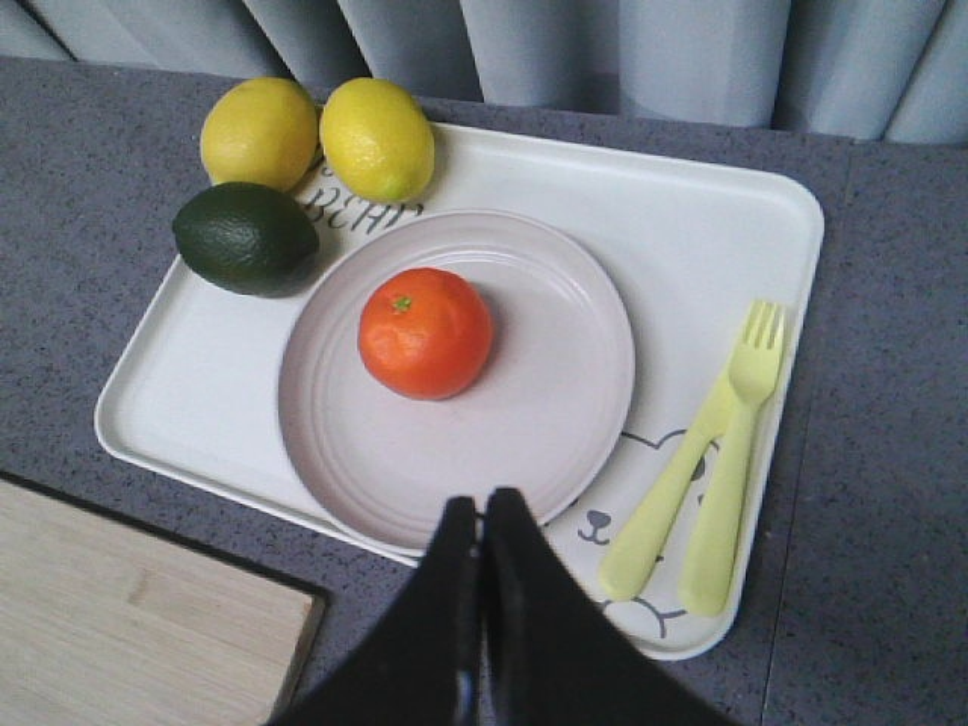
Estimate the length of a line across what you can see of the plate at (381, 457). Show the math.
True size: about 19.5 cm
Edges: (280, 419), (631, 334)
Apparent size = sqrt((631 - 280)^2 + (419 - 334)^2) = 361 px
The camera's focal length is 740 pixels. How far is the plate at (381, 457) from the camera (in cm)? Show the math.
Distance from the camera = focal length * true size / apparent size = 740 * 19.5 / 361 = 40.0 cm
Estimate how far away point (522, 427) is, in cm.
40.0
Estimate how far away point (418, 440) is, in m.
0.408
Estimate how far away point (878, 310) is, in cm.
38.9
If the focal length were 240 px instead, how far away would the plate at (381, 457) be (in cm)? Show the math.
Distance from the camera = focal length * true size / apparent size = 240 * 19.5 / 361 = 13.0 cm
